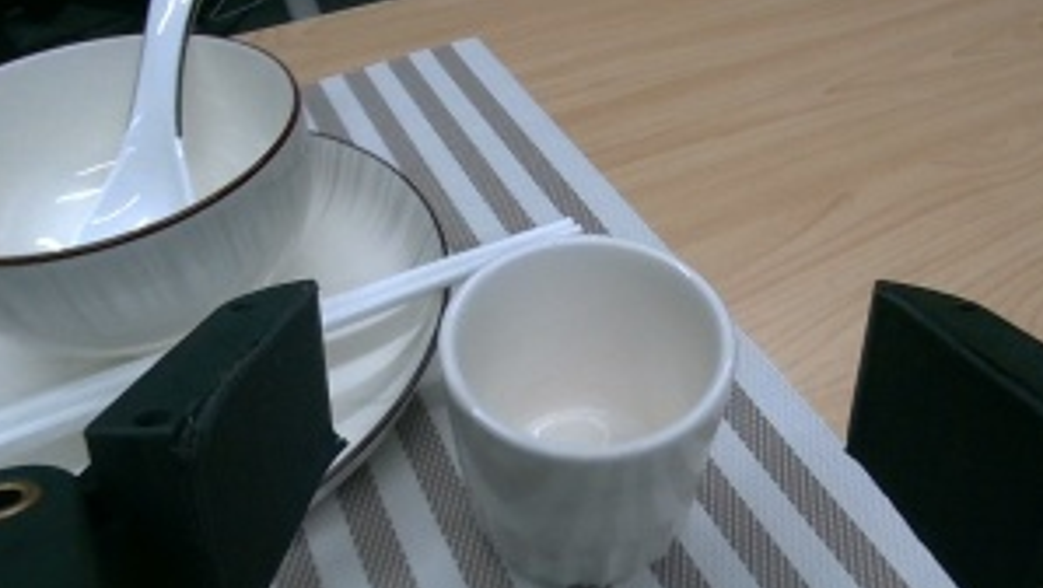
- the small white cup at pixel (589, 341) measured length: 8.6 centimeters.
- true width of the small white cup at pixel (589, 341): 5.5 centimeters.
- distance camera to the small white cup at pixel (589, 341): 20.7 centimeters.
